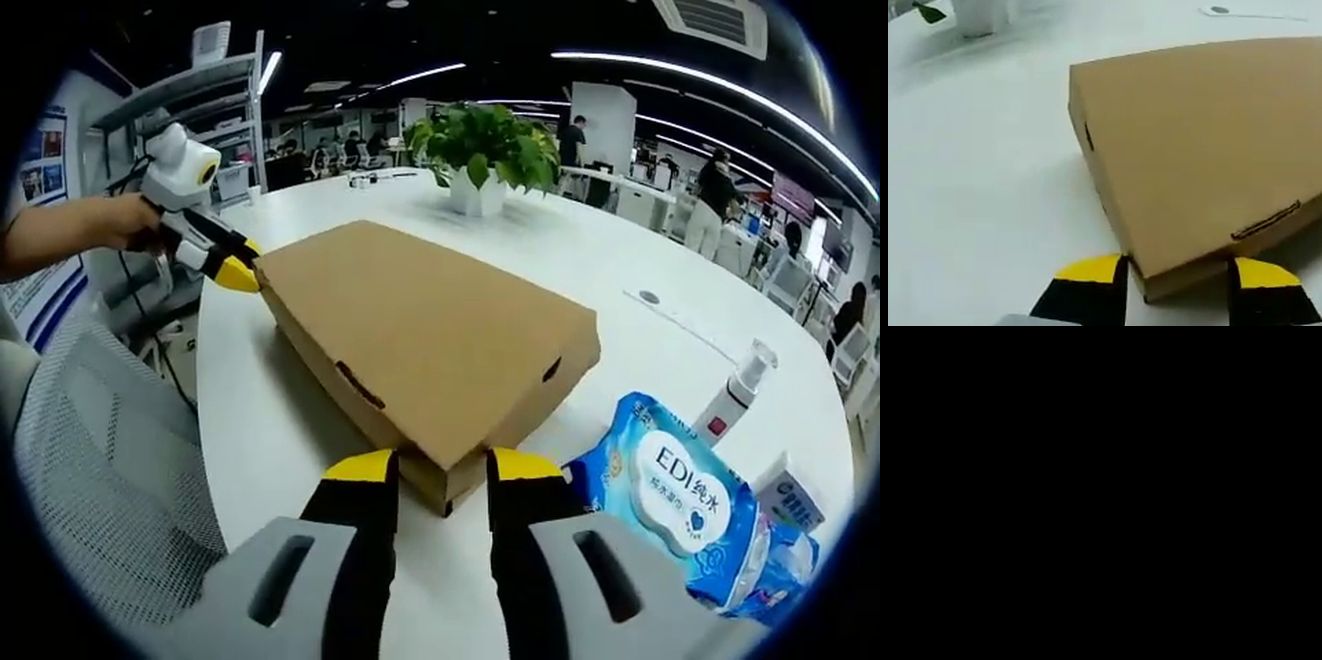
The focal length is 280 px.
**Question:** Tell me how far it is between point (1038, 292) and the flat brown cardboard shoe box at pixel (1245, 129).
**Answer:** 0.179 m

**Question:** Give me the range from the camera to point (1145, 244).
**Answer:** 0.106 m

**Question:** Compare the depth of point (1038, 292) and the flat brown cardboard shoe box at pixel (1245, 129). Which is farther?
**Answer:** point (1038, 292)

**Question:** Along the viewing direction, how far away is point (1040, 238)?
**Answer:** 0.216 m

**Question:** is point (995, 209) nearer to camera compared to point (1167, 269)
Answer yes or no.
**Answer:** no

**Question:** Of point (1151, 203) and point (1213, 285), which sits deeper in the scene?
**Answer:** point (1213, 285)

